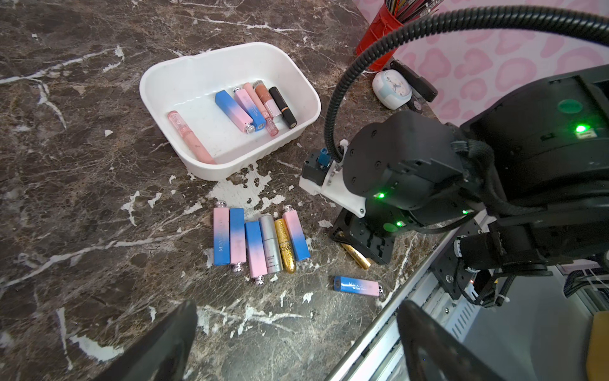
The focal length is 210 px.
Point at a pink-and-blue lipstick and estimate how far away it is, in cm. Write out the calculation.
Pixel: (357, 286)
Opposite edges: (333, 282), (379, 290)
Size in the image = √((379 - 333)² + (290 - 282)²) = 47 px
True size ≈ 7.4 cm
Depth = focal length · true size / size in the image = 210 · 7.4 / 47 = 33.1 cm
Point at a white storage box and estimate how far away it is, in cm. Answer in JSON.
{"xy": [184, 66], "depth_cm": 30.3}
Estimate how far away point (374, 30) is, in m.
0.522
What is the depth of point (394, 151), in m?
0.145
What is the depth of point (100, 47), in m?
0.330
